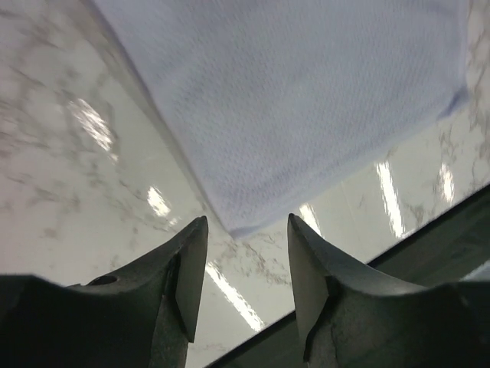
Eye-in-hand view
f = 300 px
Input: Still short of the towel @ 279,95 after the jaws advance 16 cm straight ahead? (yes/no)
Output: no
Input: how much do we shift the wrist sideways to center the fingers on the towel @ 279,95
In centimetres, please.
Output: right by 2.4 cm
